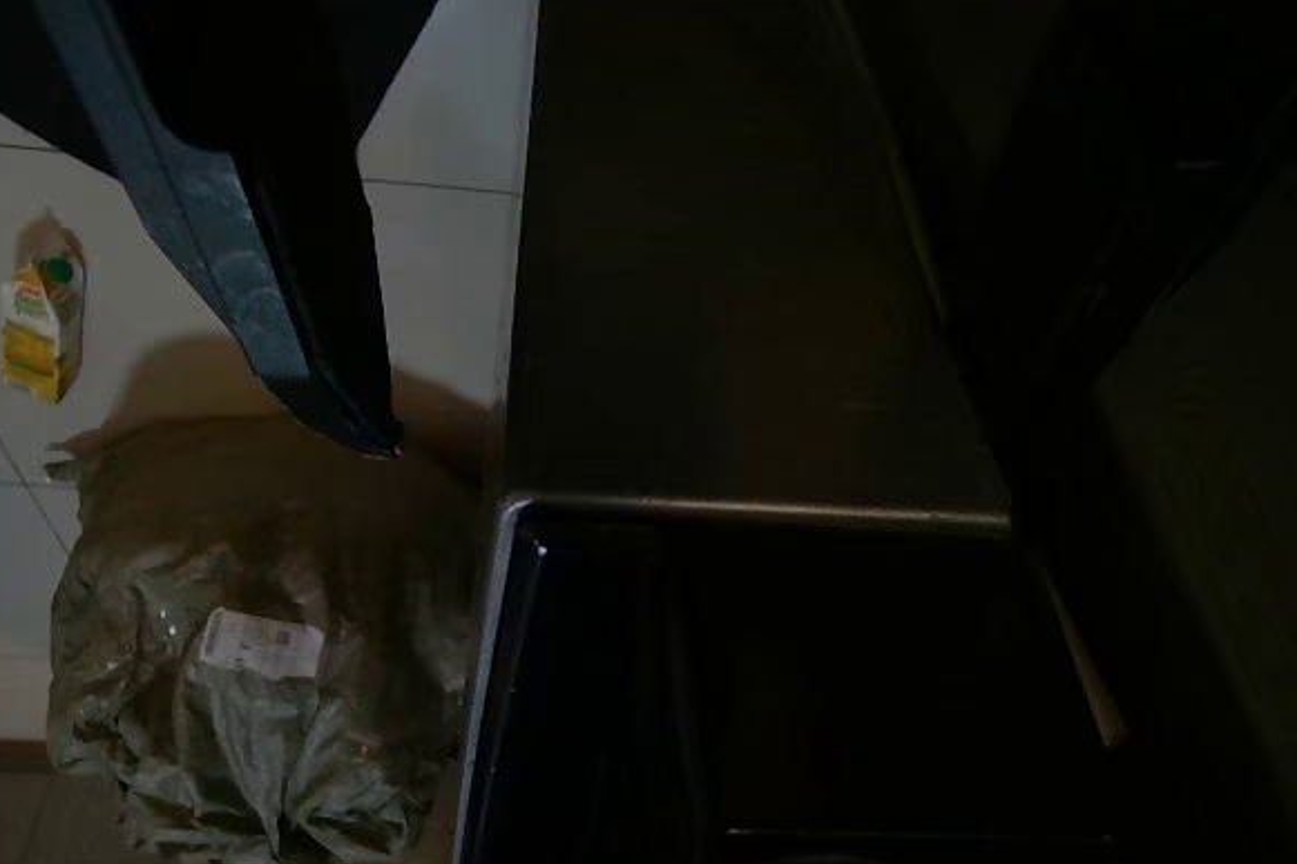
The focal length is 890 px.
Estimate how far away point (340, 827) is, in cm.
105.7
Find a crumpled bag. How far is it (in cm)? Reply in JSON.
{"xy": [251, 666], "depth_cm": 95.1}
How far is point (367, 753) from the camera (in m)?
1.000
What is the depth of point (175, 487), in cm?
100.6
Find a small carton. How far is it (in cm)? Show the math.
Location: (36, 331)
Edge pixels: (42, 219), (42, 400)
Apparent size = 400 - 219 = 181 px
Physical size ~ 20.9 cm
Distance = focal length * physical size / apparent size = 890 * 20.9 / 181 = 102.8 cm
